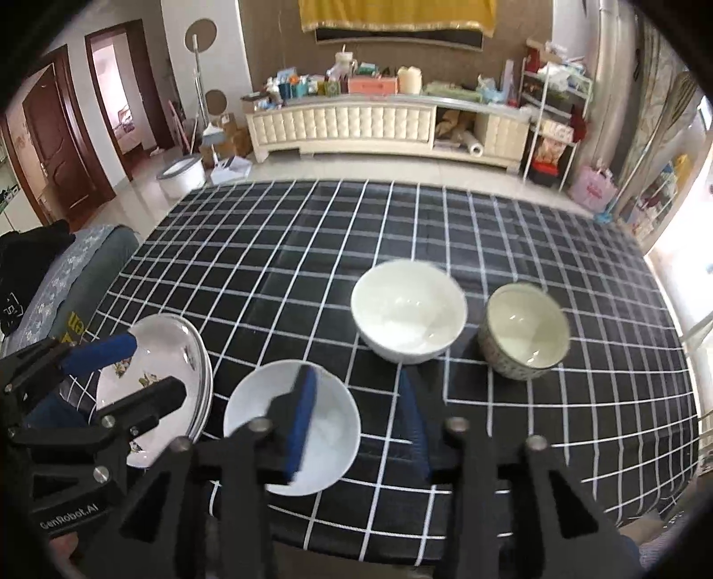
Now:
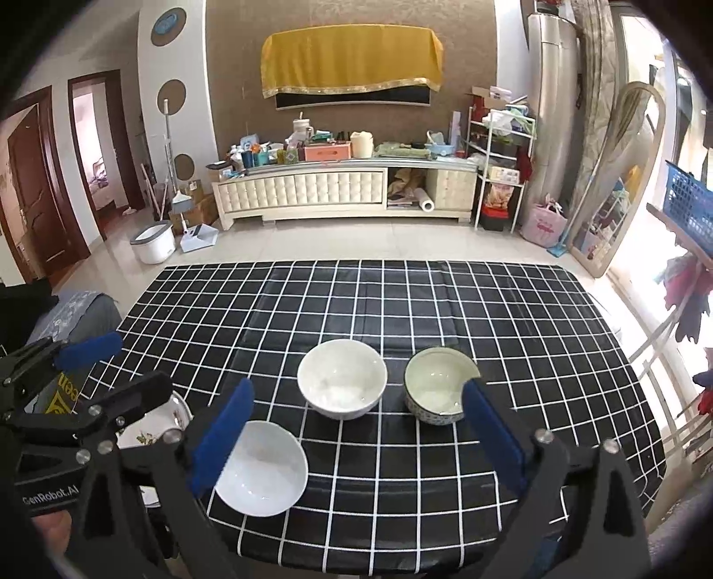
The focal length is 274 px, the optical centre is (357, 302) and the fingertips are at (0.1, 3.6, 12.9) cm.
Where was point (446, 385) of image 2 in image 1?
[524, 333]
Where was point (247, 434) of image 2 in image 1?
[279, 377]
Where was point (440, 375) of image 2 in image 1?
[519, 319]
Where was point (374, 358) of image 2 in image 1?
[449, 289]
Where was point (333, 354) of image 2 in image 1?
[394, 279]
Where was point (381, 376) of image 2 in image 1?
[458, 313]
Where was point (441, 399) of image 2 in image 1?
[519, 349]
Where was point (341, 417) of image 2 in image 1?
[401, 361]
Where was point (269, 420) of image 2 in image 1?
[307, 359]
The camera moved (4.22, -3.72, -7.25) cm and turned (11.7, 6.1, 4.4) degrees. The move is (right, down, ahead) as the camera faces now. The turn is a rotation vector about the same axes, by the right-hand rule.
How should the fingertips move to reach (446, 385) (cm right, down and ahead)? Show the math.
Same point in image 1: (524, 333)
Lens distortion: too large to triangulate
Depth by eye ≈ 34.9 cm
Right of the camera ≈ 12.1 cm
Down from the camera ≈ 11.4 cm
From the fingertips = (right, down, depth) - fingertips = (12.1, 11.4, 34.9) - (0.1, 3.6, 12.9) = (12.0, 7.8, 22.0) cm
Would closing now pinch that exact spot? no
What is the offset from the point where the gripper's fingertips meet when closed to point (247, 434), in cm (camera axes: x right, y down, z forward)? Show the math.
Same point in image 1: (279, 377)
Lens distortion: too large to triangulate
Depth by eye ≈ 28.0 cm
Right of the camera ≈ -13.1 cm
Down from the camera ≈ 15.8 cm
From the fingertips = (right, down, depth) - fingertips = (-13.1, 15.8, 28.0) - (0.1, 3.6, 12.9) = (-13.2, 12.2, 15.1) cm
Would closing now pinch that exact spot? no
